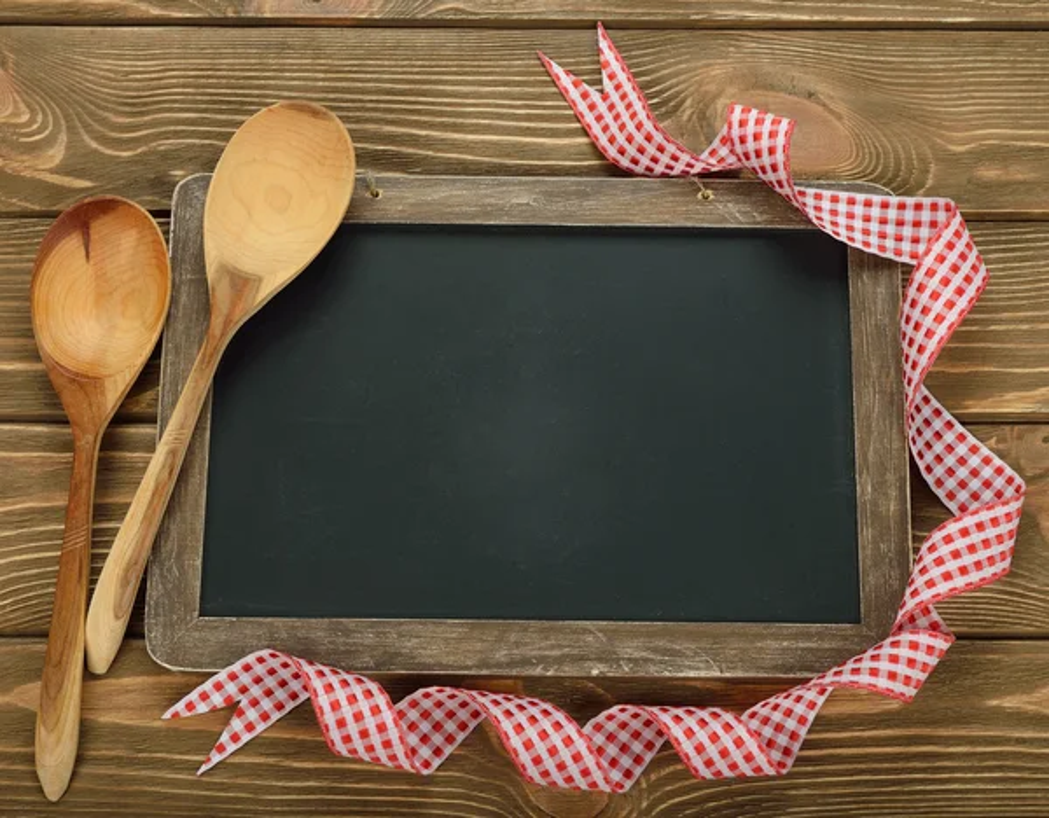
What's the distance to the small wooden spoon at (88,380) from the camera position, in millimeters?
755 millimeters

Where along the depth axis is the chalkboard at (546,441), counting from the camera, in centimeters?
75.2 centimeters

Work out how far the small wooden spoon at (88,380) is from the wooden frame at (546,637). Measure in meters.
0.245 meters

